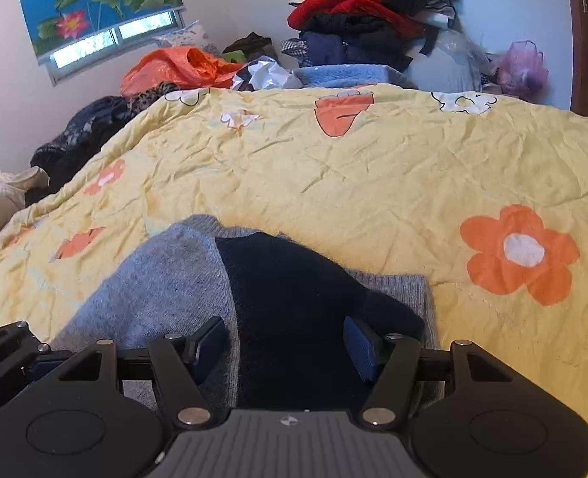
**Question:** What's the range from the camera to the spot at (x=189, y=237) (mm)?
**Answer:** ~206 mm

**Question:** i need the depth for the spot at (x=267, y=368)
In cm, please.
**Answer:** ~11.6 cm

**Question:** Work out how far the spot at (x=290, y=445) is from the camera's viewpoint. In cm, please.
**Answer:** ~4.9 cm

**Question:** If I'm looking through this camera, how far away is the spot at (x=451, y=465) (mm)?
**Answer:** ~40 mm

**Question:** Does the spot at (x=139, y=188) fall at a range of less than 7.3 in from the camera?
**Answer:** No

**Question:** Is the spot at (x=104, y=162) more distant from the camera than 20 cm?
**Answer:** Yes

